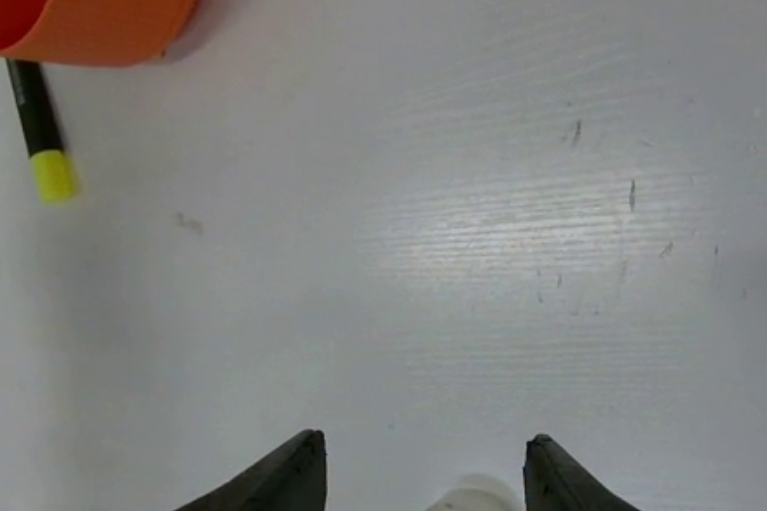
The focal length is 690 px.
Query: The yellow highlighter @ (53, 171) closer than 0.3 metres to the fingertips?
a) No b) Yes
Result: a) No
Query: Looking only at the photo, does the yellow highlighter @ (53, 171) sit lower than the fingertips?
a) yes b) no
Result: b) no
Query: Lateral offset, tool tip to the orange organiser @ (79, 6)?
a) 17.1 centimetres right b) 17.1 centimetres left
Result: b) 17.1 centimetres left
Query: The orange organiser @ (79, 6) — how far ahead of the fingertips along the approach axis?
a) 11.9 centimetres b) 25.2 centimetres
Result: b) 25.2 centimetres
